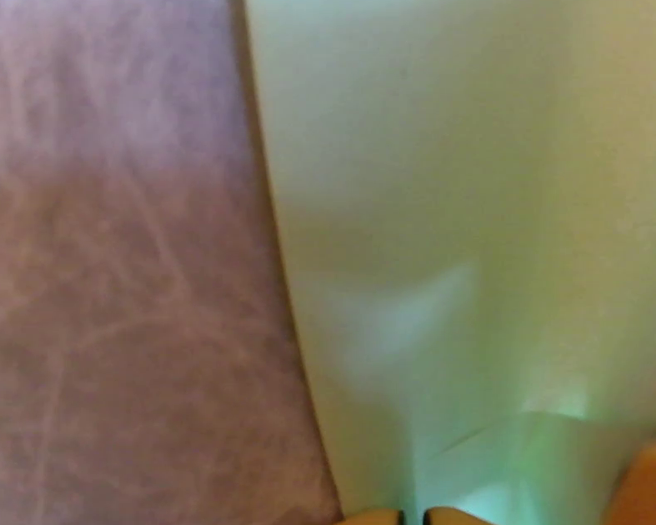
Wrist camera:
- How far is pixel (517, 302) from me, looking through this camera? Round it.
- about 0.09 meters
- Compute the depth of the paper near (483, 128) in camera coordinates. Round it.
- about 0.08 meters
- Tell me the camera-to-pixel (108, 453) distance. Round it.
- about 0.07 meters
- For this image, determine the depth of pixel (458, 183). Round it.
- about 0.08 meters
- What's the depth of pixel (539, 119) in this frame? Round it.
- about 0.08 meters
